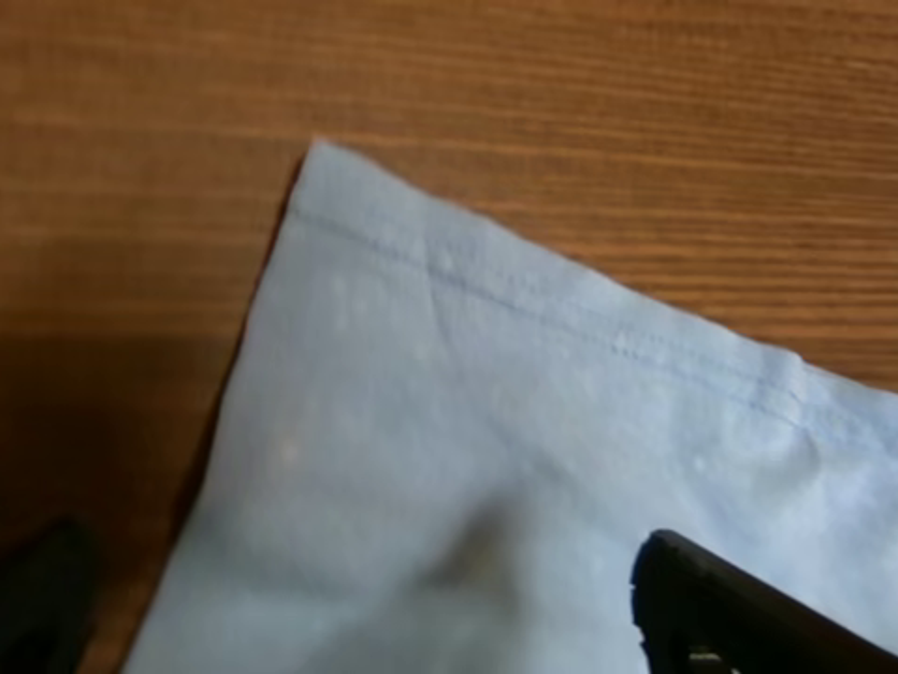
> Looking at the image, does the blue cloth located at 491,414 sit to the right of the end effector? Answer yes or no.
yes
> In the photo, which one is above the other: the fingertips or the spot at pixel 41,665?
the fingertips
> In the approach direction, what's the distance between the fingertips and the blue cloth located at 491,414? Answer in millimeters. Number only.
44
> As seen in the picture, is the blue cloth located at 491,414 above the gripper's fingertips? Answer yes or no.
yes
